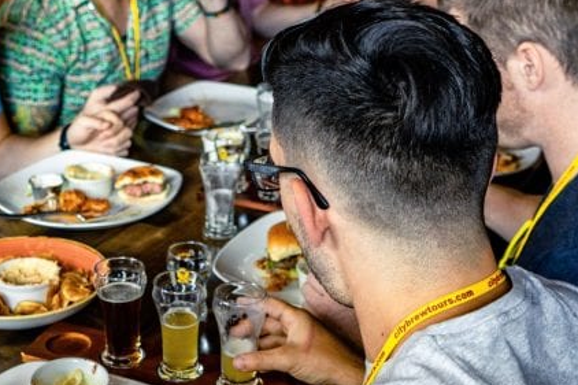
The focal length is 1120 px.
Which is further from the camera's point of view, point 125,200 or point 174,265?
point 125,200

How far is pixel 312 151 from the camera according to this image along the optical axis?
142cm

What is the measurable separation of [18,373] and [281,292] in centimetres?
57

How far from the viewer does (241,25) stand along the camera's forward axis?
3671 millimetres

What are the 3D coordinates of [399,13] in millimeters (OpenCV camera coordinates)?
(136, -225, 1433)

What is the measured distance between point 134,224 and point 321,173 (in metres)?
1.05

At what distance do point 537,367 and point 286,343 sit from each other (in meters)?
0.60

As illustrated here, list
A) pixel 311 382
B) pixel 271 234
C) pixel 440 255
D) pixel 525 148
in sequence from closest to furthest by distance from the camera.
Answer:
1. pixel 440 255
2. pixel 311 382
3. pixel 271 234
4. pixel 525 148

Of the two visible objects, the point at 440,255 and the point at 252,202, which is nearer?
the point at 440,255

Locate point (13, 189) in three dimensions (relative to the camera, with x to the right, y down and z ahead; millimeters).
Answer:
(-641, -6, 2553)

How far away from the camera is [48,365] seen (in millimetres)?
1698

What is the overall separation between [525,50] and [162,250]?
0.79 m

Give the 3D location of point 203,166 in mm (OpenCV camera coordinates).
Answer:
(-184, -56, 2402)

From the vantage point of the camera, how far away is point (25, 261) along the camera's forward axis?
2125 mm

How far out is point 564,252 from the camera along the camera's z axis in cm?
185

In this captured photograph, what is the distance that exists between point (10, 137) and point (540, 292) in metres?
1.94

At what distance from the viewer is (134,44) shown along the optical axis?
3367 millimetres

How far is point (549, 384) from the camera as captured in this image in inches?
49.3

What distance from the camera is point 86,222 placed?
2363 mm

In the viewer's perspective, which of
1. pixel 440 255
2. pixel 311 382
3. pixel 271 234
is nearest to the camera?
pixel 440 255

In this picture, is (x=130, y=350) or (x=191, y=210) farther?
(x=191, y=210)

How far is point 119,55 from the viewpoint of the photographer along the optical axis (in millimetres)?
3269

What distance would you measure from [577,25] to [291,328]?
2.54 feet
